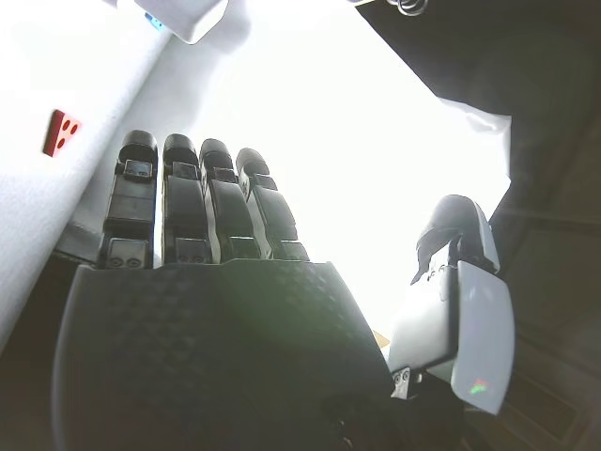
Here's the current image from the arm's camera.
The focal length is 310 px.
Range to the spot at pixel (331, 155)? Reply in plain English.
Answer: Somewhere near 0.64 metres.
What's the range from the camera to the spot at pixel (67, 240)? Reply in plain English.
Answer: 0.54 metres, roughly.
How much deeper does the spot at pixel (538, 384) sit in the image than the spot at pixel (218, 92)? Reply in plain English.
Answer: That's about 0.90 metres.
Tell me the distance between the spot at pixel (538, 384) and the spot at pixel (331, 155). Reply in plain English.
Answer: Straight line: 1.56 metres.
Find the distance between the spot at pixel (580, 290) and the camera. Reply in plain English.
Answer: Close to 1.44 metres.
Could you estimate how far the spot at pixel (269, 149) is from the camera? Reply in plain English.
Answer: It's 0.60 metres away.
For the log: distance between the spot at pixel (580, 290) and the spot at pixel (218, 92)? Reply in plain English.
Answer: Best guess: 1.76 metres.
